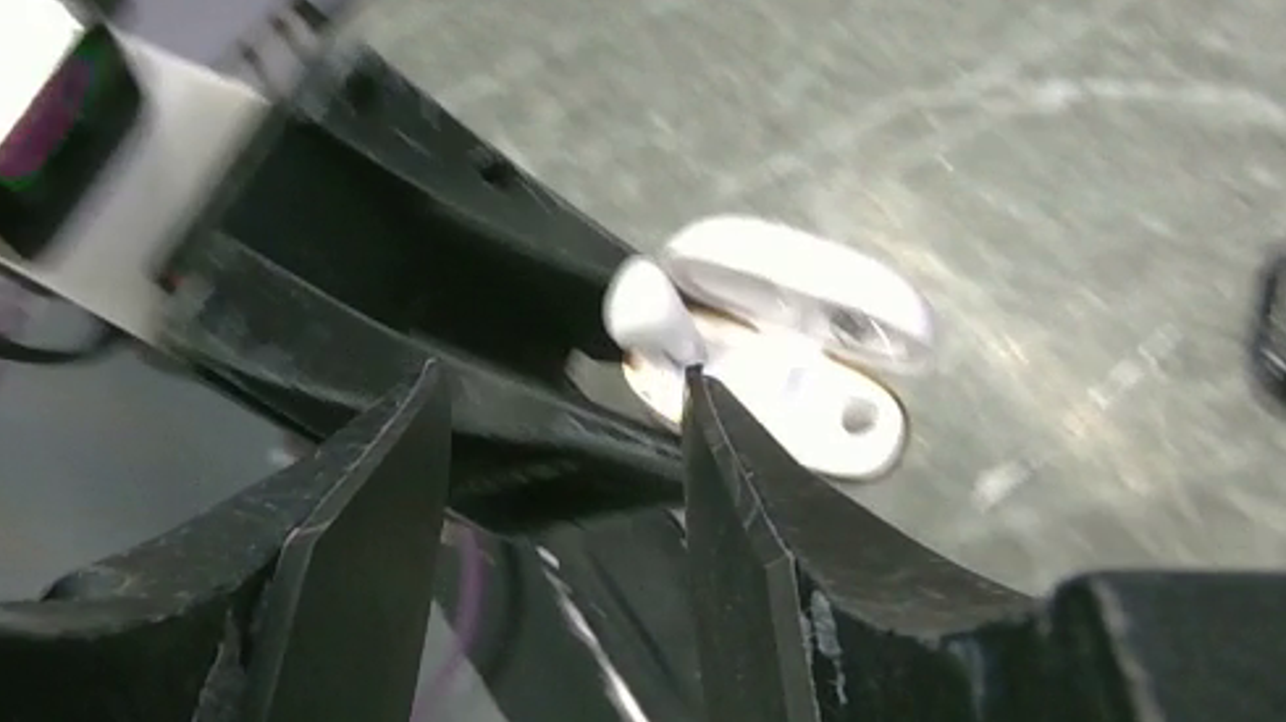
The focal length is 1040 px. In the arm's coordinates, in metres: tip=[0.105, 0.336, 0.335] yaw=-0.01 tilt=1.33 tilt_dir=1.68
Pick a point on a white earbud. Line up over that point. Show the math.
White earbud: pixel (644, 313)
Where the gripper would land: (934, 619)
Offset right in the image ≈ -0.002 m
Offset up in the image ≈ 0.027 m
Image right, in the arm's axes = (cos(yaw), sin(yaw)) = (cos(-0.01), sin(-0.01)) = (1.000, -0.010)
Image up, in the arm's axes = (-sin(yaw), cos(yaw)) = (0.010, 1.000)
Move = offset right × image right + offset up × image up = -0.002 × (1.000, -0.010) + 0.027 × (0.010, 1.000) = (-0.002, 0.027) m
Goal = tip + move = (0.105, 0.336) + (-0.002, 0.027) = (0.103, 0.363) m
Length of the move = √((-0.002)² + 0.027²) = 0.027 m
Lined up to begin with (within 0.02 m)? 0.027 ≥ 0.02, so no
